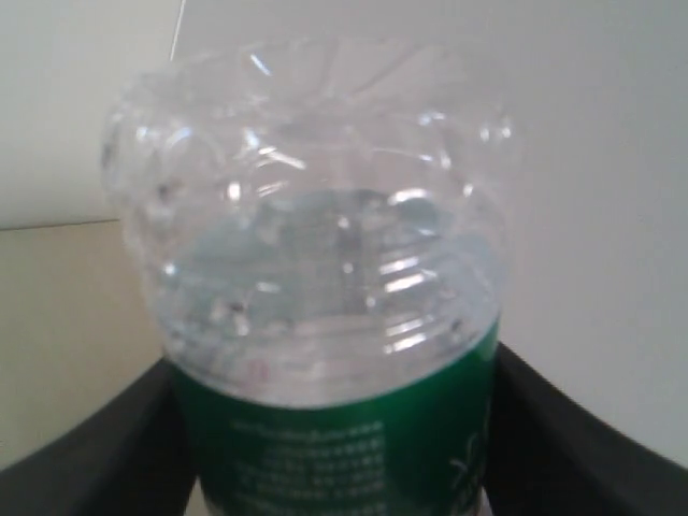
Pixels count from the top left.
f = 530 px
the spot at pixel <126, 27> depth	71.2 centimetres.
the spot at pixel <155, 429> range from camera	8.6 centimetres.
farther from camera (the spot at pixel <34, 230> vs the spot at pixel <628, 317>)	The spot at pixel <34, 230>.
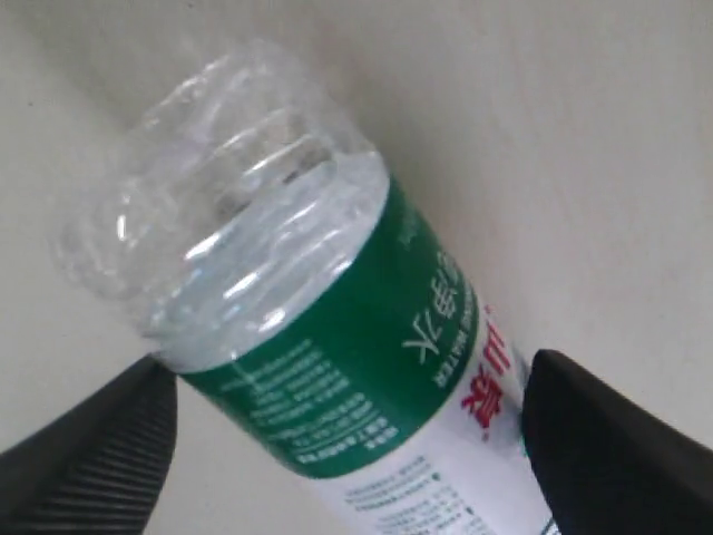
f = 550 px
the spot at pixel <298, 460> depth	10.1 centimetres.
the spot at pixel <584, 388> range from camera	9.9 centimetres.
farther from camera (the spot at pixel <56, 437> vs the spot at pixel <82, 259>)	The spot at pixel <82, 259>.
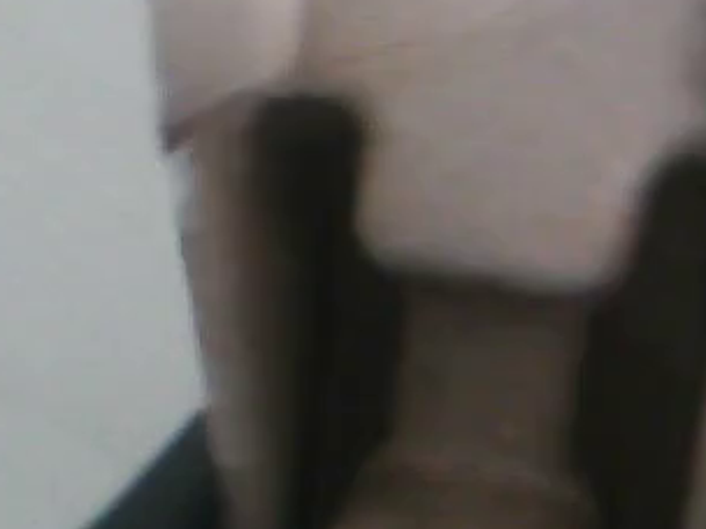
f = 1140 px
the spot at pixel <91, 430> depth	16.1 centimetres.
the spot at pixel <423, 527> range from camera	9.4 centimetres.
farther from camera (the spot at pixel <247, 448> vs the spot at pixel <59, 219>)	The spot at pixel <59, 219>.
